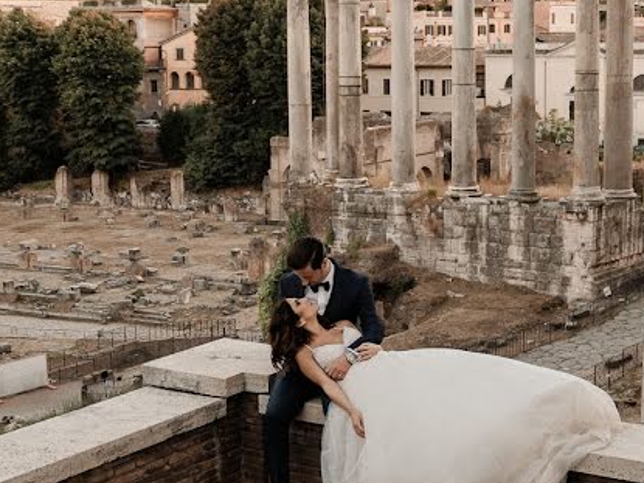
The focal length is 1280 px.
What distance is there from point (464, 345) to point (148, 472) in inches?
559

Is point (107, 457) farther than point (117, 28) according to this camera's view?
No

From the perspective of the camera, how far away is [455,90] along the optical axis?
77.3 ft

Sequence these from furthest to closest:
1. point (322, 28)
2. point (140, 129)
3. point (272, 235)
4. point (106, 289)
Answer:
1. point (140, 129)
2. point (322, 28)
3. point (272, 235)
4. point (106, 289)

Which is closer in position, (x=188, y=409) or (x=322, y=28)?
(x=188, y=409)

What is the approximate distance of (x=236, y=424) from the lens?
21.8 ft

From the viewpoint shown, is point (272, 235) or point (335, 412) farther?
point (272, 235)

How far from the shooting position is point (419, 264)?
24263 millimetres

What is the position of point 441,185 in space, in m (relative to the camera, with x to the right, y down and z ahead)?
(2.47, -1.15, 26.34)

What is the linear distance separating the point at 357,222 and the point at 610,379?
8301 millimetres

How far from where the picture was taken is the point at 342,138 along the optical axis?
25421 mm

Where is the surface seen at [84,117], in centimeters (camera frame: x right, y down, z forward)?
(-1034, -542, 5664)

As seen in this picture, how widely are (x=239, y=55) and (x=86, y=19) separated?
870 centimetres

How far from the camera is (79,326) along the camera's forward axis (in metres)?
31.5

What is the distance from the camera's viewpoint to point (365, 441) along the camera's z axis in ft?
18.4

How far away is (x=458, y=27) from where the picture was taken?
23.3 metres

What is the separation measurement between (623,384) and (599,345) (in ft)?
9.24

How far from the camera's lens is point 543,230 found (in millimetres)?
22763

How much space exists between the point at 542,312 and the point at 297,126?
676cm

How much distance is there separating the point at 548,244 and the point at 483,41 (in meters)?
54.8

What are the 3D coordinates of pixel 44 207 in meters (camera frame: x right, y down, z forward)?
(-11.27, -1.39, 52.85)

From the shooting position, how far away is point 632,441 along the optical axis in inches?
218

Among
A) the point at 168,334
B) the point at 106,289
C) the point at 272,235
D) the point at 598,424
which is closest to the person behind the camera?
the point at 598,424
